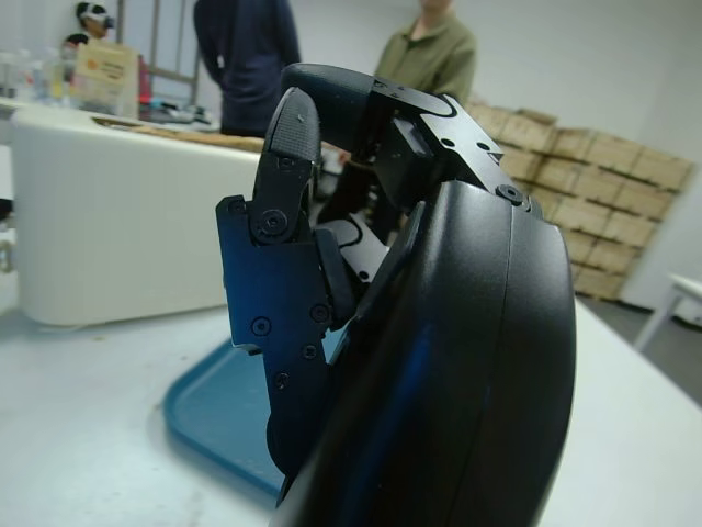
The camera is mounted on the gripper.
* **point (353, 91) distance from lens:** 10.5 centimetres
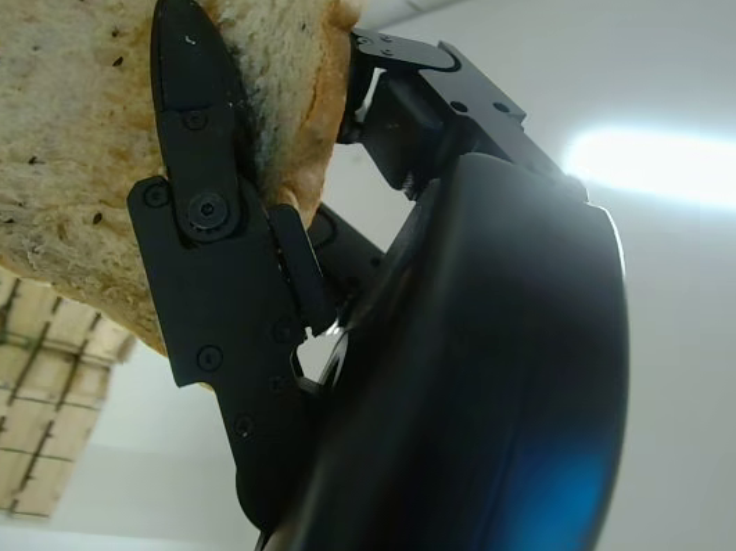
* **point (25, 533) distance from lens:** 251.0 centimetres
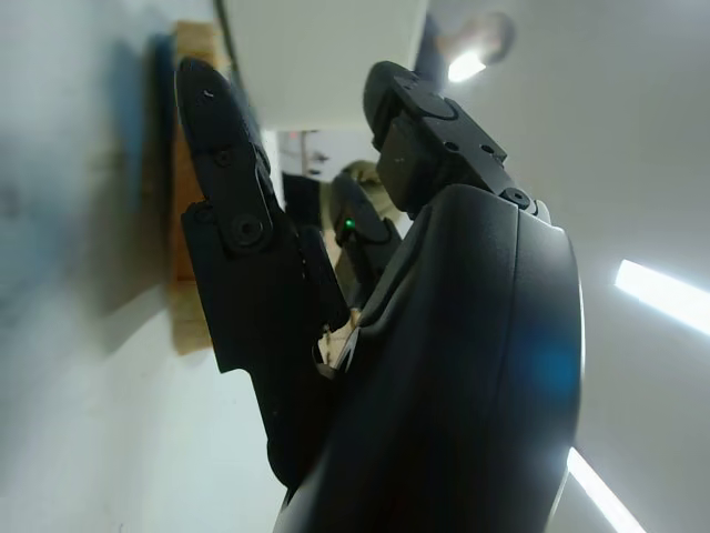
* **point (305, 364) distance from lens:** 7.4 centimetres
